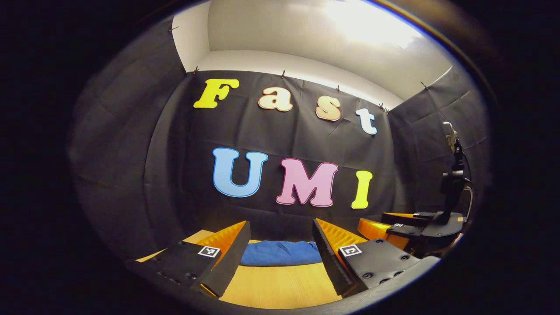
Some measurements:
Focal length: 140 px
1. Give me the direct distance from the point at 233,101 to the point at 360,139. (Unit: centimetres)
approximately 85.6 centimetres
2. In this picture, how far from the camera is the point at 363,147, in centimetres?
approximately 78.6 centimetres
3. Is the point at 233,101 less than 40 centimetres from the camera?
no
